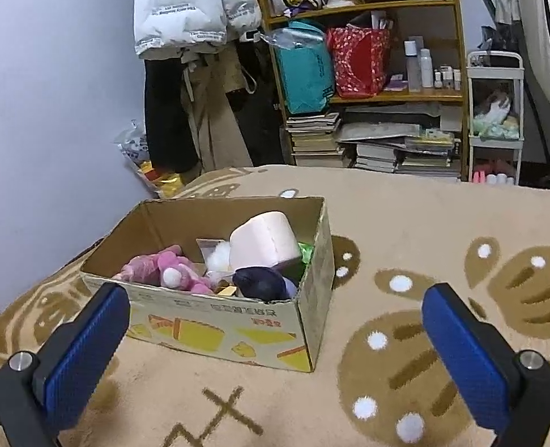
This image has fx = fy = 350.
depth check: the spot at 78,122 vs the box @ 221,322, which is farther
The spot at 78,122
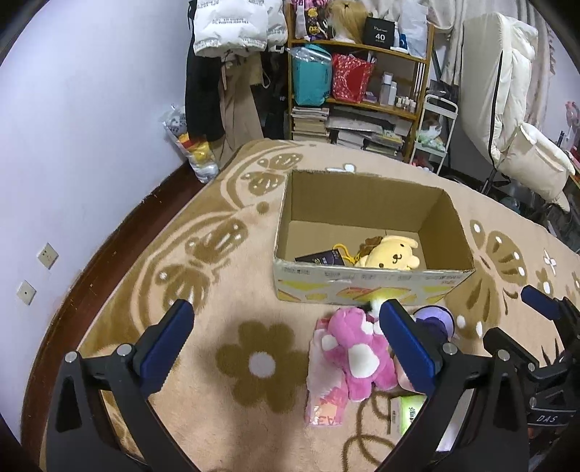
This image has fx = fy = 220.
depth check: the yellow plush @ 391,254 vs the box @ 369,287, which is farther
The yellow plush
